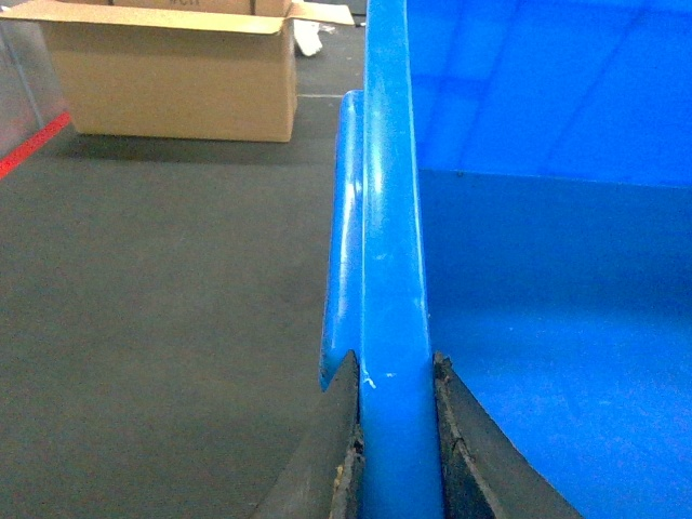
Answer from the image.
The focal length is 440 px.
**Estimate how far from the lens the surface at (69, 430) is. [meters]**
Approximately 0.407 metres.

**State how much farther from the camera the surface at (550, 324) is than the surface at (375, 75). [meters]**
Approximately 0.138 metres.

**Is the surface at (82, 466) nearer to the camera than the surface at (492, 89), or the other way round?**
The surface at (492, 89).

